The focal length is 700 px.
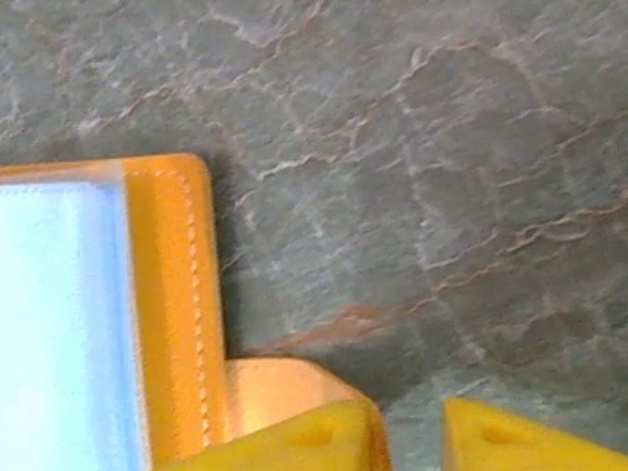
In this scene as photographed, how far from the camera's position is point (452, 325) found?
0.126 m

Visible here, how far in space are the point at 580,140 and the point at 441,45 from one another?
3.0 centimetres

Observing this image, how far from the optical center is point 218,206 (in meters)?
0.139

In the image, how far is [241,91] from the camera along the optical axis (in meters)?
0.135

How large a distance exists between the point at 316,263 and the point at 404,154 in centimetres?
2.6

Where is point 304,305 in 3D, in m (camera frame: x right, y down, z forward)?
(-0.002, 0.013, 0.135)

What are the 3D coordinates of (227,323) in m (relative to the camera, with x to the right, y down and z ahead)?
(-0.016, 0.017, 0.141)

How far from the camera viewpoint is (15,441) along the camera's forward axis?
0.146 meters

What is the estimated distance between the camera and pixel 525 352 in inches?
4.79

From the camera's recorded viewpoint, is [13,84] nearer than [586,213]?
No

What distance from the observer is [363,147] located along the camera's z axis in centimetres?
12.8

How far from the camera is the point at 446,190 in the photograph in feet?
0.405

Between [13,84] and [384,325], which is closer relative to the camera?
[384,325]

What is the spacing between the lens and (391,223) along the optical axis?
12.8 centimetres

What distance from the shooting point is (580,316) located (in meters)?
0.118

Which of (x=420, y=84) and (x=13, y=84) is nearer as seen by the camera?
(x=420, y=84)

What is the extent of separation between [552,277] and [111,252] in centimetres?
8.0

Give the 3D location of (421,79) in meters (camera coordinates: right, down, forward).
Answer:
(0.019, -0.028, 0.123)

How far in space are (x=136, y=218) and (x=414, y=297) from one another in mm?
53

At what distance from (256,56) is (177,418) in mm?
70

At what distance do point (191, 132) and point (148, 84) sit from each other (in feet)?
0.044
